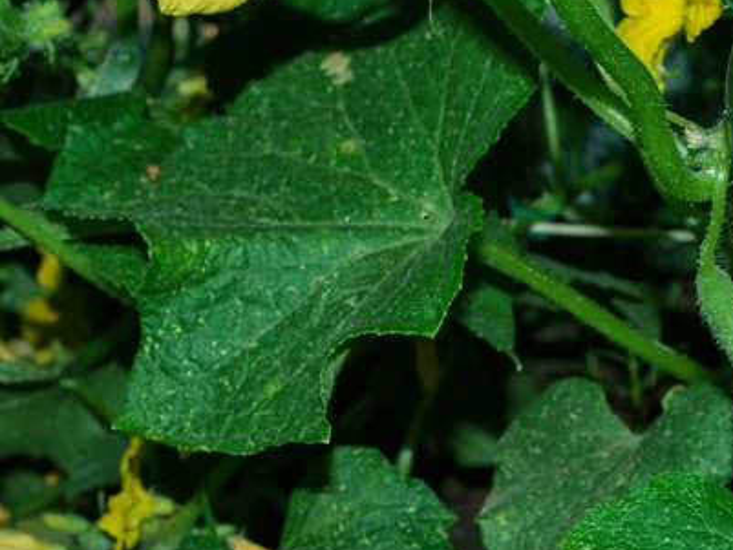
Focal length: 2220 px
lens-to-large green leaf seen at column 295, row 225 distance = 23.9 inches.
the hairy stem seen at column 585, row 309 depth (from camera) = 24.1 inches.
